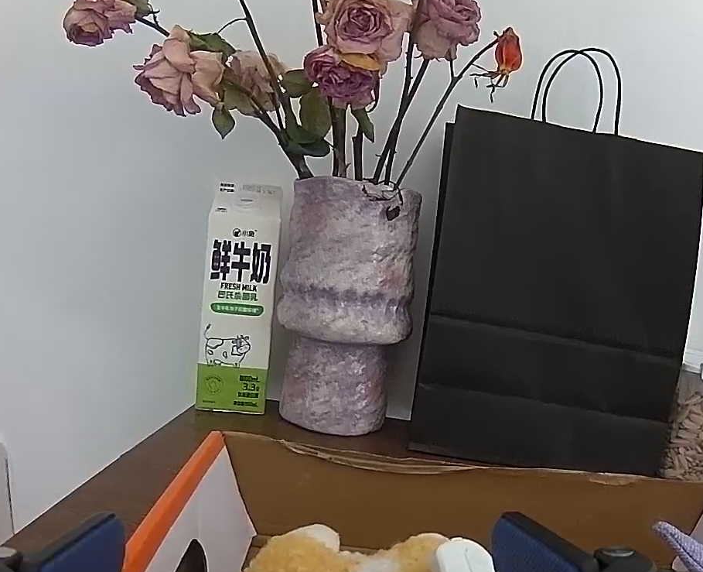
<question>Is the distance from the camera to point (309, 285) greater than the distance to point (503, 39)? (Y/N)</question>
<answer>Y</answer>
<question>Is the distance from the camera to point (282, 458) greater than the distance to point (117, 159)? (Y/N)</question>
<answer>N</answer>
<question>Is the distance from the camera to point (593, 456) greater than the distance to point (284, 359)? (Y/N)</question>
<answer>N</answer>
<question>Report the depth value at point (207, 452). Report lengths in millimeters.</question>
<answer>280 mm</answer>
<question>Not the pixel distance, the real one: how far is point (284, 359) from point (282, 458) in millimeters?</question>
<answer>282 mm</answer>
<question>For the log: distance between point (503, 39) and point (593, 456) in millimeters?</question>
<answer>380 mm</answer>
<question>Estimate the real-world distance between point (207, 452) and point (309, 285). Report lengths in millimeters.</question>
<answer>265 mm</answer>
